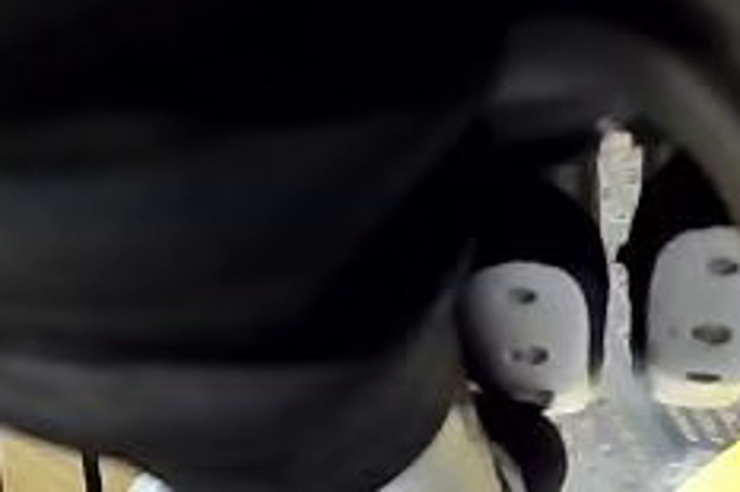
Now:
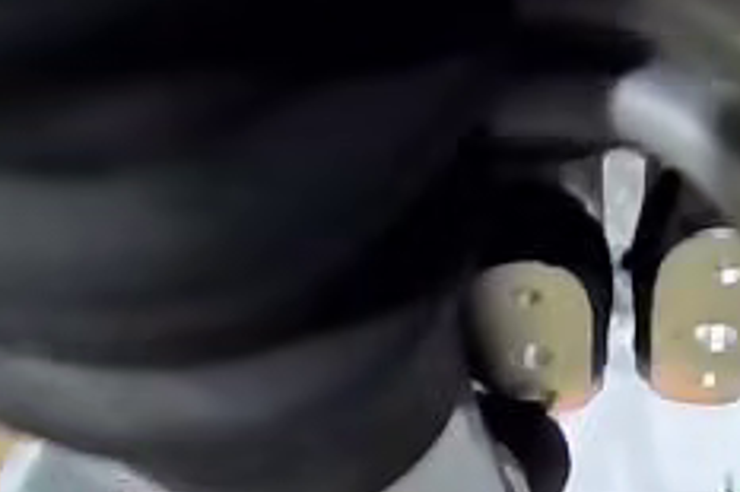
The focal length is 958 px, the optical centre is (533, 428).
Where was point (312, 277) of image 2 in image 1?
on the gripper
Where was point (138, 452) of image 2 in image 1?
on the gripper
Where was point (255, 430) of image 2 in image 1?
on the gripper
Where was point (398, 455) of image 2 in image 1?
on the gripper
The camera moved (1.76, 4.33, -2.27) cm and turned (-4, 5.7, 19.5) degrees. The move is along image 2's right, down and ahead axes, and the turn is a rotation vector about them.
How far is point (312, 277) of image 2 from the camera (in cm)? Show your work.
Same point in image 1: it moves with the camera, so can't triangulate
Estimated depth ≈ 6.2 cm
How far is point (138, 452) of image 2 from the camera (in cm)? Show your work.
Same point in image 1: it moves with the camera, so can't triangulate
Estimated depth ≈ 7.1 cm
